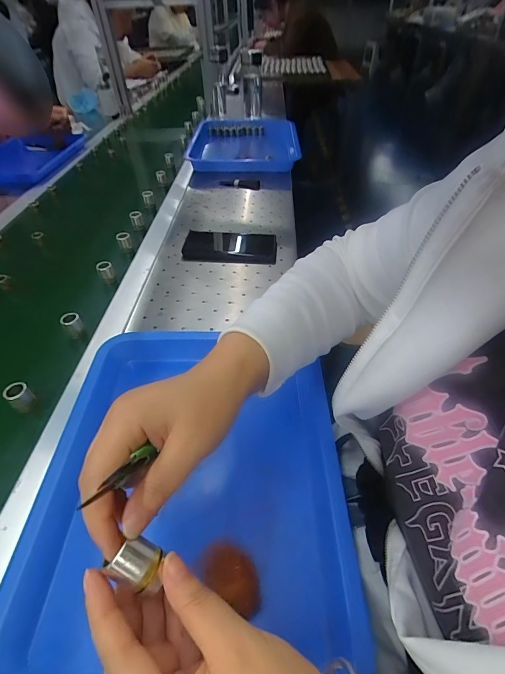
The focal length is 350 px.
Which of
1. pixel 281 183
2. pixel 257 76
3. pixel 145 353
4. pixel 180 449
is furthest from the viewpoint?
pixel 257 76

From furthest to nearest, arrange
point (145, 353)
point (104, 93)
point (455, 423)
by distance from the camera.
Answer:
point (104, 93)
point (145, 353)
point (455, 423)

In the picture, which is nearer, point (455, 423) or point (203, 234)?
point (455, 423)

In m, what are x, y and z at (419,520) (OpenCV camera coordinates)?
(0.110, 0.121, 0.230)

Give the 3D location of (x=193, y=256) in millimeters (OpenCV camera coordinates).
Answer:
(-104, -141, 612)

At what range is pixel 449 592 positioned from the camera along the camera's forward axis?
0.20 m

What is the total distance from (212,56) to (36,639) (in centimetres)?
144.8

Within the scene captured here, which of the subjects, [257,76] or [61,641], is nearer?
[61,641]

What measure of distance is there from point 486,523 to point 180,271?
19.68 inches

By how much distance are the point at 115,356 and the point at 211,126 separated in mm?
985

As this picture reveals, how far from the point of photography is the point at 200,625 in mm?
165

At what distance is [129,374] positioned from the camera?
16.11 inches

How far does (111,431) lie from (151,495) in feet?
0.14

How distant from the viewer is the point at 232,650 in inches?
6.20

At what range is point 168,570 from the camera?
0.593 ft

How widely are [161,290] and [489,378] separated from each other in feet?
1.44

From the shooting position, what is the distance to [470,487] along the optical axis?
0.21m

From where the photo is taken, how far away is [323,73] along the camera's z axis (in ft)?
6.41

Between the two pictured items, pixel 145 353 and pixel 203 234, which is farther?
pixel 203 234

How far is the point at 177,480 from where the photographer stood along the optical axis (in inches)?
7.71

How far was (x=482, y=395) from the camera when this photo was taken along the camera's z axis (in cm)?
21.1

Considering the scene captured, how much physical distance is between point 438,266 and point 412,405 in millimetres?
98

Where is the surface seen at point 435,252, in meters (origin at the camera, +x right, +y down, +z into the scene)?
(0.112, -0.051, 0.212)
